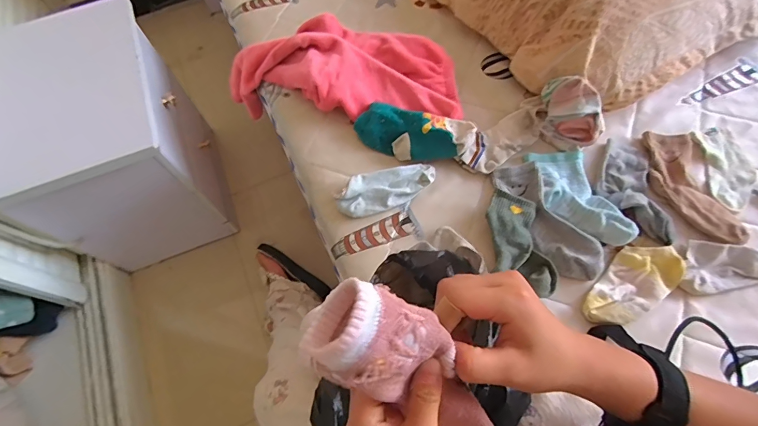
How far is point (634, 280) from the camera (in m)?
0.559
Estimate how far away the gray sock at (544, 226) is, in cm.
60.8
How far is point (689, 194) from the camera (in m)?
0.619
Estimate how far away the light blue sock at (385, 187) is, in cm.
65.3
